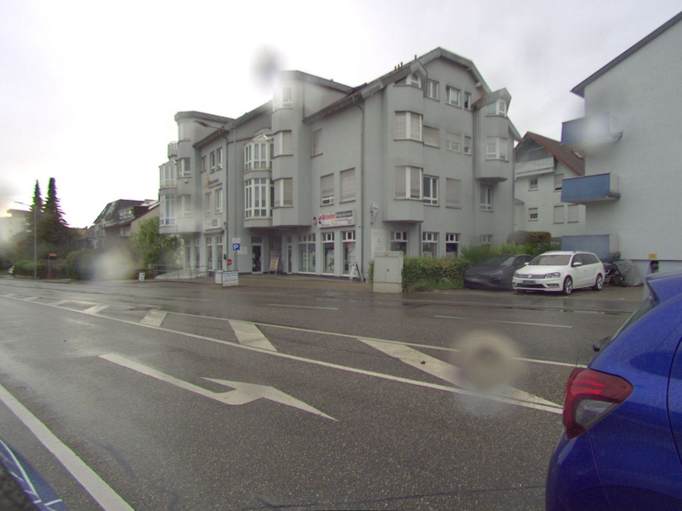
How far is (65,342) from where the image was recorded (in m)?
8.31

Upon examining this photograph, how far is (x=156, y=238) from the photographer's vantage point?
40271 mm

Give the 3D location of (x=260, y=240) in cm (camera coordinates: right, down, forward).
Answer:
(-560, -103, 2986)

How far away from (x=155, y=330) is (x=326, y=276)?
15807 mm

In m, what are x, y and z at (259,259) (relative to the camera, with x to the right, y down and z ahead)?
(-5.58, 0.24, 29.60)

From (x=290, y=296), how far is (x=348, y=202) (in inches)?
303

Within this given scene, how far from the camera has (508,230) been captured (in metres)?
29.2

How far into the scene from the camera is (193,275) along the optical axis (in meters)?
32.7

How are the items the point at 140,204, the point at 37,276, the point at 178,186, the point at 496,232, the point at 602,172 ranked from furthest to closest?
the point at 140,204
the point at 37,276
the point at 178,186
the point at 496,232
the point at 602,172

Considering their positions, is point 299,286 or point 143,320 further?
point 299,286

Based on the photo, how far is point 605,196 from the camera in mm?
18333

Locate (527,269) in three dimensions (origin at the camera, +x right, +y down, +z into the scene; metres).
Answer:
(6.41, 0.46, 14.44)

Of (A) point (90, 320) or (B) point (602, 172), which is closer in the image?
(A) point (90, 320)

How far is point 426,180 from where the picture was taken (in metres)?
26.5

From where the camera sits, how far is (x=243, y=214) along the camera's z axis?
28960 mm

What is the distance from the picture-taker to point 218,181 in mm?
30051

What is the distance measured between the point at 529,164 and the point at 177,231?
31.0m

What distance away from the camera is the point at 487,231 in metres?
27.7

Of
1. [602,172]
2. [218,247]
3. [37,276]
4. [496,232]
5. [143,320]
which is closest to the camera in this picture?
[143,320]

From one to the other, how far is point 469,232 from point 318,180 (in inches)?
394

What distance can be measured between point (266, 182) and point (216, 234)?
231 inches

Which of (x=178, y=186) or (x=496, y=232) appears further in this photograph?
(x=178, y=186)

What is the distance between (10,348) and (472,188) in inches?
965
